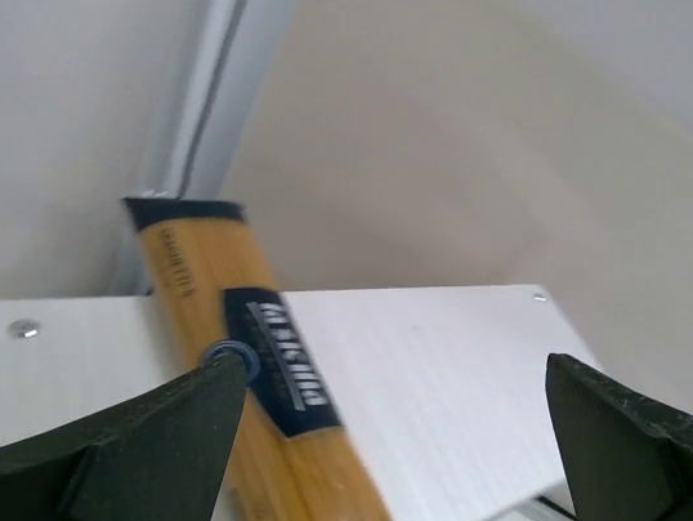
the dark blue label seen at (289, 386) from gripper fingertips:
13.4 cm
